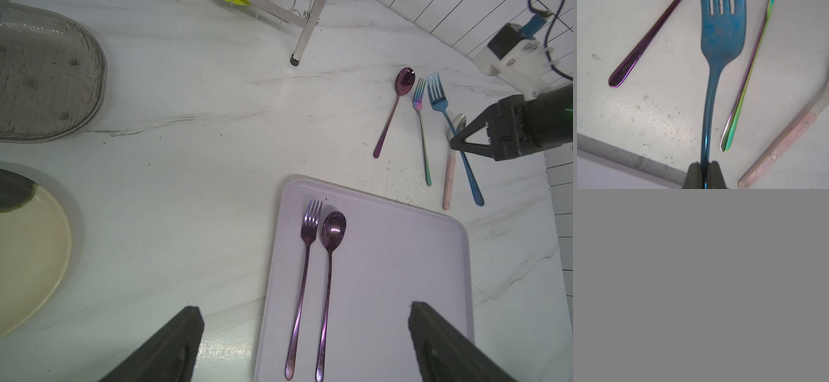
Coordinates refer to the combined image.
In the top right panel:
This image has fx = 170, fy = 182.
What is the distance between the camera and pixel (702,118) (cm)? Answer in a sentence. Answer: From the viewpoint of this photo, pixel (702,118) is 18 centimetres away.
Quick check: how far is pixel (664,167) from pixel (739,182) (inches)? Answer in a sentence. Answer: A straight line from pixel (664,167) to pixel (739,182) would be 3 inches long.
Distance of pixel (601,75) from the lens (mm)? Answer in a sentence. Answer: The z-distance from the camera to pixel (601,75) is 163 millimetres.
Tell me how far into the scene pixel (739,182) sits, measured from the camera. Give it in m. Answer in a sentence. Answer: Along the camera's viewing axis, pixel (739,182) is 0.21 metres out.
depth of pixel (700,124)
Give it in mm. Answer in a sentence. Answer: The camera is separated from pixel (700,124) by 183 millimetres.
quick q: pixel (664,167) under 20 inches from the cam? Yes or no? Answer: Yes.
